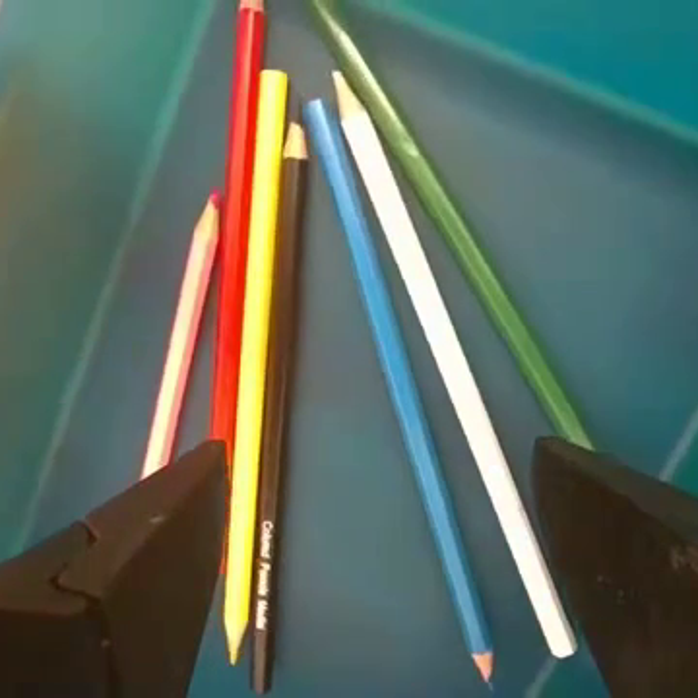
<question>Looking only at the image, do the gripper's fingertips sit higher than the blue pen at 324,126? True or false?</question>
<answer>false</answer>
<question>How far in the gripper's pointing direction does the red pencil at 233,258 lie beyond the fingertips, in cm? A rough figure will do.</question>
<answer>8 centimeters</answer>
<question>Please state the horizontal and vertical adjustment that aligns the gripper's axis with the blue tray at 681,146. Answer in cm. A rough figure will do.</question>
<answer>8 centimeters right, 5 centimeters up</answer>
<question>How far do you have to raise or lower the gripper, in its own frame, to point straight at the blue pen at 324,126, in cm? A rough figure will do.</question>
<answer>5 centimeters up</answer>
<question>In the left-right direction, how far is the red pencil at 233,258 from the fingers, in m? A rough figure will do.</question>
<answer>0.03 meters left</answer>
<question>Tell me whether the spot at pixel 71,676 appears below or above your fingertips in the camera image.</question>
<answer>below</answer>
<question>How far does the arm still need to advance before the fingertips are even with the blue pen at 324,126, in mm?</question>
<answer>83 millimeters</answer>
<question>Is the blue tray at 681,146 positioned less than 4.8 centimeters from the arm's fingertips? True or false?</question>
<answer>false</answer>
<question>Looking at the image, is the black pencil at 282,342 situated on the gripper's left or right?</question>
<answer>left</answer>
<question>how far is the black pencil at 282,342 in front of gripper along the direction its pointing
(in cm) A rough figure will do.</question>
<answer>7 centimeters</answer>
